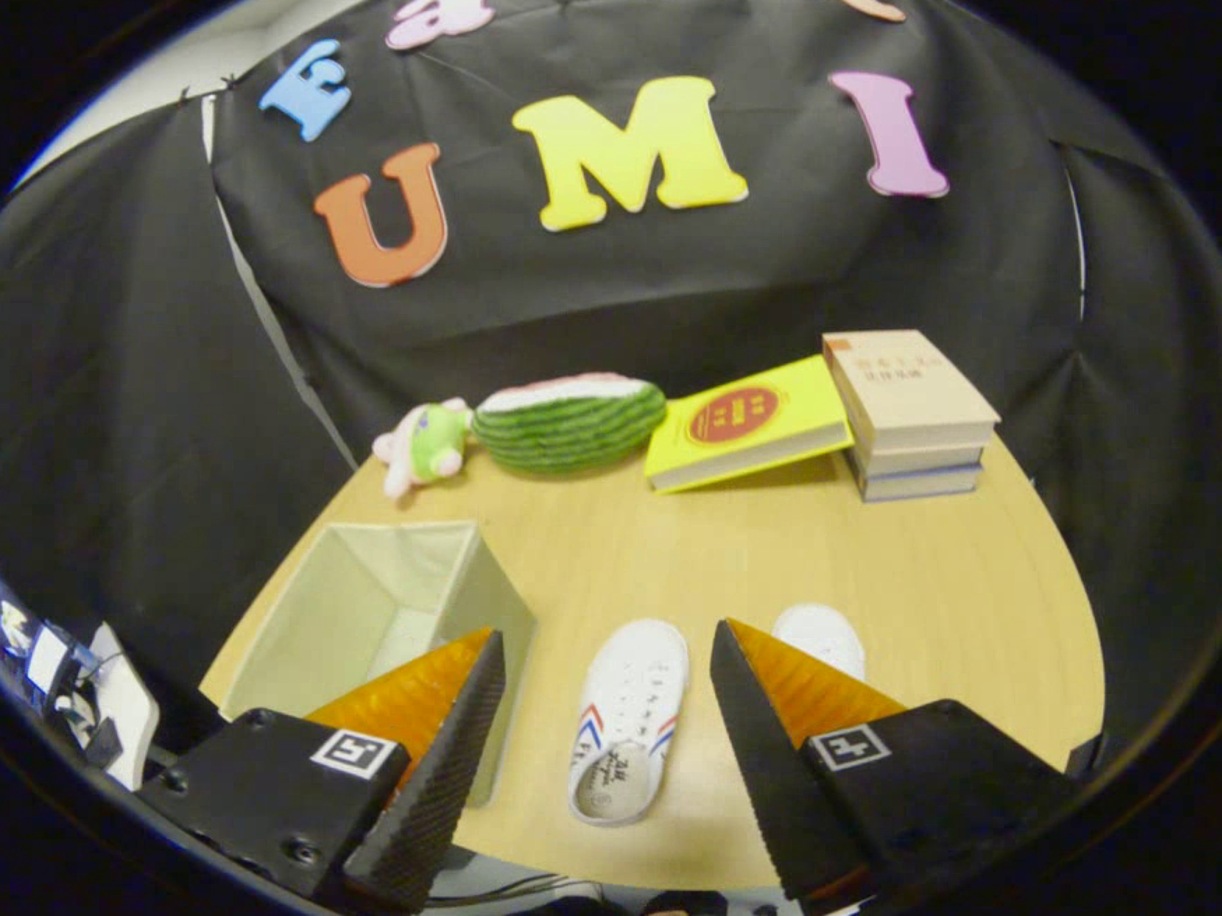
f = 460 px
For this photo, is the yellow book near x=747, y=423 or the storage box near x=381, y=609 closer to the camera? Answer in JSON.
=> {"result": "storage box"}
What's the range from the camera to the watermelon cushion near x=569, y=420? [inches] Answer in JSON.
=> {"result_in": 24.5}
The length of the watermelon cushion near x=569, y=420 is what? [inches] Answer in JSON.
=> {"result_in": 11.7}
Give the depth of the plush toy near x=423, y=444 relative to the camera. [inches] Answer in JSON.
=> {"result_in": 28.0}
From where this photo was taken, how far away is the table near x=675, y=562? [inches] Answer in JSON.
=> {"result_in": 20.4}
